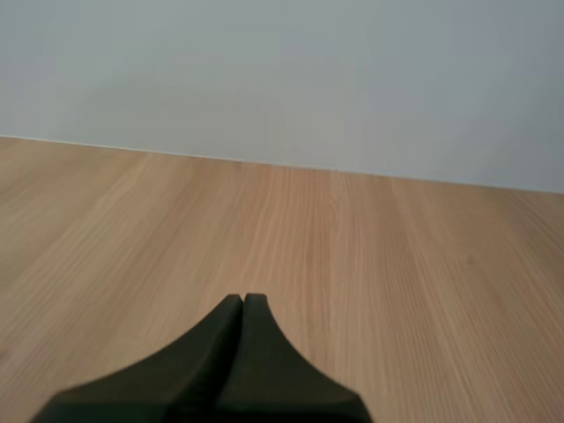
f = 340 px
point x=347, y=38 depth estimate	38.4 centimeters
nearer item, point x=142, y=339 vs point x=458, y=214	point x=142, y=339
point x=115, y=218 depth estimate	36.1 centimeters
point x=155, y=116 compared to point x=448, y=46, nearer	point x=448, y=46
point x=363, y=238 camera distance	35.6 centimeters
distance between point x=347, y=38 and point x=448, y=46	11.2 centimeters
